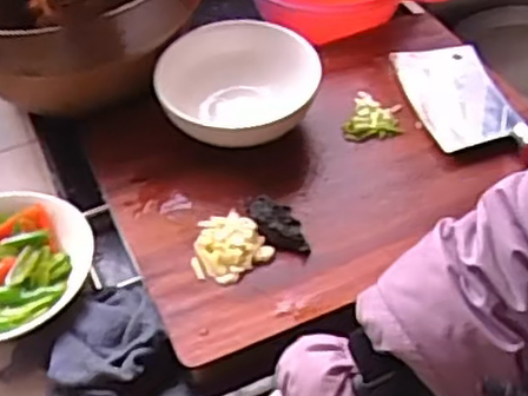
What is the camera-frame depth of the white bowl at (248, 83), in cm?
74.8
